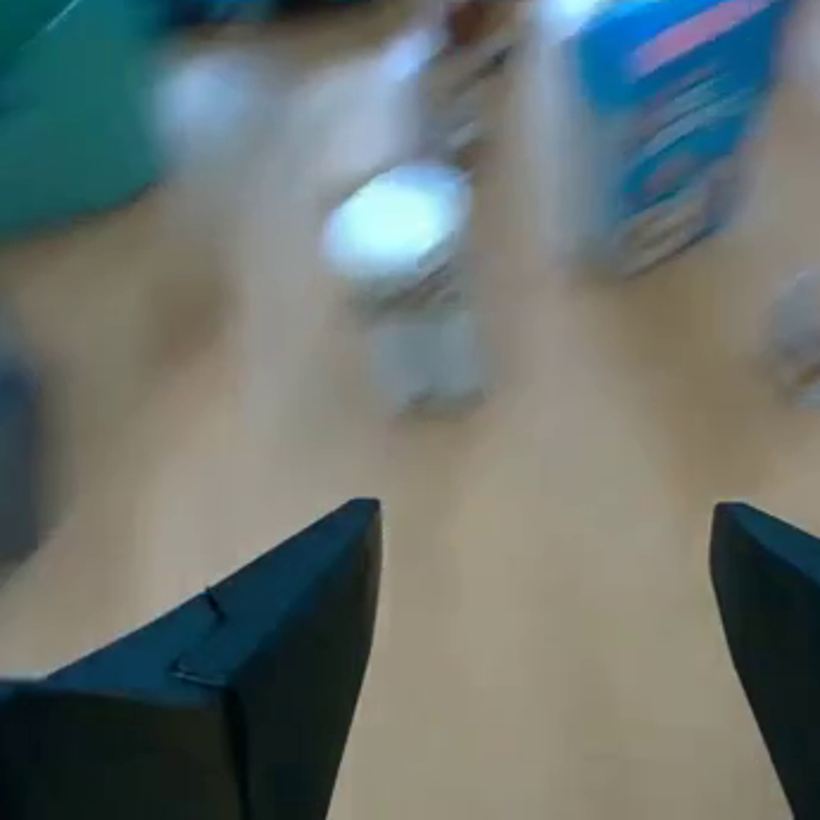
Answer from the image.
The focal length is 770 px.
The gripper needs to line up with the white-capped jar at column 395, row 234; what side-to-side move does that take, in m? 0.039 to the left
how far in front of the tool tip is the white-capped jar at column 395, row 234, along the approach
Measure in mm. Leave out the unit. 187
